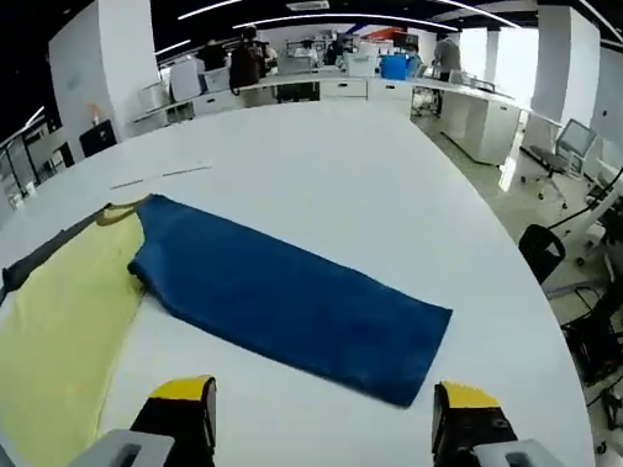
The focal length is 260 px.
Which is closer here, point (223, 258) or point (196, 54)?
point (223, 258)

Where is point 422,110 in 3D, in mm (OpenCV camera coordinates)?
(2047, -2385, 4225)

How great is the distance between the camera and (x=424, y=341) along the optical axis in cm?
17.1

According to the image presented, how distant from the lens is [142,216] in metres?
0.352

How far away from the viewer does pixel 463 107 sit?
2.368 m

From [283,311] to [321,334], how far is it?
1.52 inches

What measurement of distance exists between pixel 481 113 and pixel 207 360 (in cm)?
293.0

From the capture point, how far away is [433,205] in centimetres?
31.5

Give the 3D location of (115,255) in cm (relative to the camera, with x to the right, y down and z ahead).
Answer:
(-27.1, 2.2, 28.5)

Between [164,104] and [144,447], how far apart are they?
9.724ft

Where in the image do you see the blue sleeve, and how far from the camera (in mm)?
(292, 303), 211 mm

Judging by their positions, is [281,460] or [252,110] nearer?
[281,460]

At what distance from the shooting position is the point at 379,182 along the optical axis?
1.205 ft

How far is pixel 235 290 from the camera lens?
0.227 meters

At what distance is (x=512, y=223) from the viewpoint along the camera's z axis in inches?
60.16

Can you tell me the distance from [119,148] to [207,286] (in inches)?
43.44

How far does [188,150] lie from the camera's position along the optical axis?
0.592 meters

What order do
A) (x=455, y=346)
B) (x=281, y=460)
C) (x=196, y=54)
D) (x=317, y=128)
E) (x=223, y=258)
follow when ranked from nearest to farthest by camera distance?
1. (x=281, y=460)
2. (x=455, y=346)
3. (x=223, y=258)
4. (x=317, y=128)
5. (x=196, y=54)
